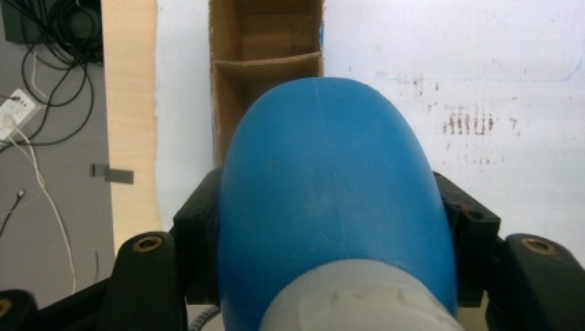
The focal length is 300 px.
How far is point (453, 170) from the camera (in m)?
0.436
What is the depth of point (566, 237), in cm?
44.7
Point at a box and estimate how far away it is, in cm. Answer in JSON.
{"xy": [265, 31], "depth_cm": 41.0}
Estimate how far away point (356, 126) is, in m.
0.081
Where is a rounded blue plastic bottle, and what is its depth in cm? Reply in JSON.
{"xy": [330, 197], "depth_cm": 7.0}
